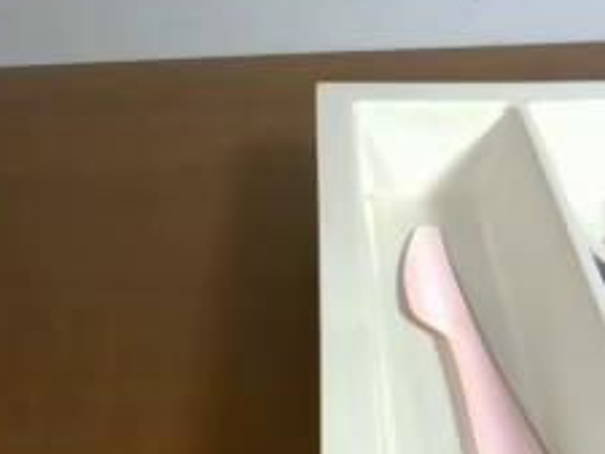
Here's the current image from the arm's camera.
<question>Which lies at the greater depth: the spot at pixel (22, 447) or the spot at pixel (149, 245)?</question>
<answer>the spot at pixel (149, 245)</answer>
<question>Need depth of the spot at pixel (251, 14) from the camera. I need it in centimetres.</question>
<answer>approx. 61.0 cm</answer>
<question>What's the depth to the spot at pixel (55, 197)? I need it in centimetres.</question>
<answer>approx. 46.1 cm</answer>
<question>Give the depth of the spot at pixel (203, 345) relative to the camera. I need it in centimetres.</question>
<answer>approx. 36.5 cm</answer>
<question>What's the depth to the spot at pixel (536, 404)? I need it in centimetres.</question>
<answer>approx. 34.3 cm</answer>
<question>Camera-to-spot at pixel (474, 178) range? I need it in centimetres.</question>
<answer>approx. 45.3 cm</answer>
